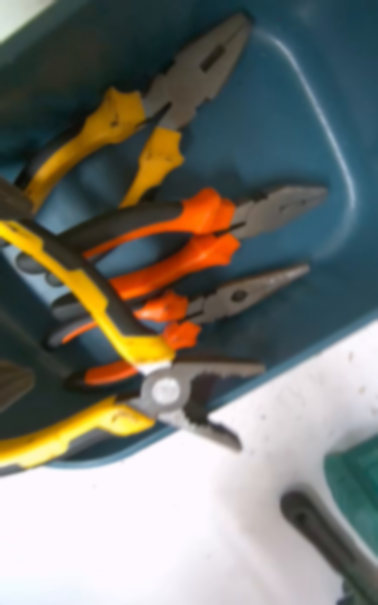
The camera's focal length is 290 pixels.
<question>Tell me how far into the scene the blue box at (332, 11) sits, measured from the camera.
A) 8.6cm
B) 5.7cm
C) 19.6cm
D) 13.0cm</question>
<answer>D</answer>
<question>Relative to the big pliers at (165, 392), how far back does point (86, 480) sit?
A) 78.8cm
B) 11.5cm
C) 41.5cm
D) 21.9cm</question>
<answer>B</answer>
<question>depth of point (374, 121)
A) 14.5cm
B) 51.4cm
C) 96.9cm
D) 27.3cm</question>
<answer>A</answer>
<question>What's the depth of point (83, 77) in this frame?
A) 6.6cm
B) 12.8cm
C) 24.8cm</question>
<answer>B</answer>
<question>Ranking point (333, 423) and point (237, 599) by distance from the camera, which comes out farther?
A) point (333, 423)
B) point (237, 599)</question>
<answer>B</answer>
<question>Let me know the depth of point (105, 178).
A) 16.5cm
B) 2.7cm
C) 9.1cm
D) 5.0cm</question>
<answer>A</answer>
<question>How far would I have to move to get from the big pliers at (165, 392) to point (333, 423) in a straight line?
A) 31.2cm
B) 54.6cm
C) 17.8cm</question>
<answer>C</answer>
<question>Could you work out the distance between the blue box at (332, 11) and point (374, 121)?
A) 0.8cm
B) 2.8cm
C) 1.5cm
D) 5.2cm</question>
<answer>D</answer>
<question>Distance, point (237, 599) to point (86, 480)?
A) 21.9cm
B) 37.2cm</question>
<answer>A</answer>
